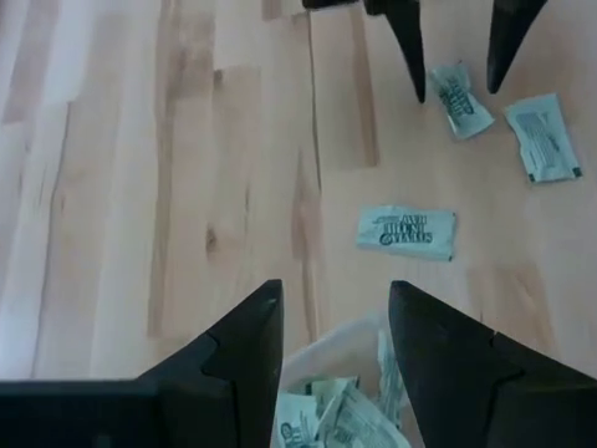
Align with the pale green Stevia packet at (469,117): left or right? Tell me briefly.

Relative to my fingers, the pale green Stevia packet at (469,117) is on my right.

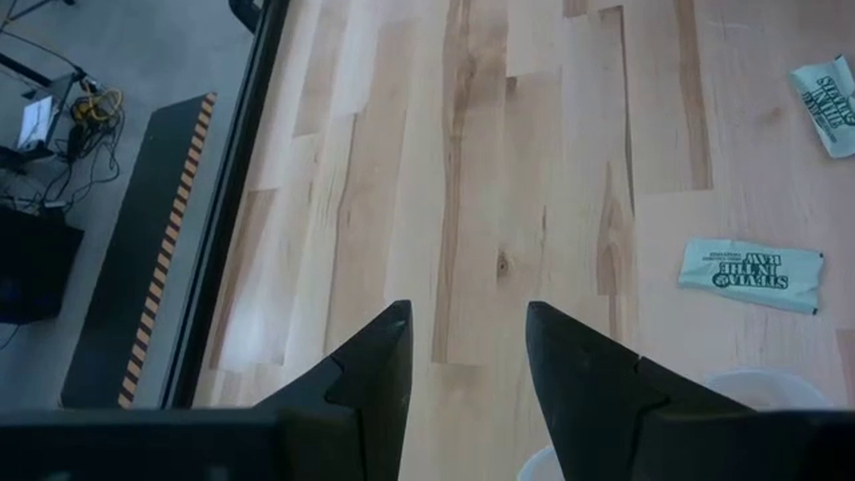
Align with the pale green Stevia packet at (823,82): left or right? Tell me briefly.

Relative to my fingers, the pale green Stevia packet at (823,82) is on my right.

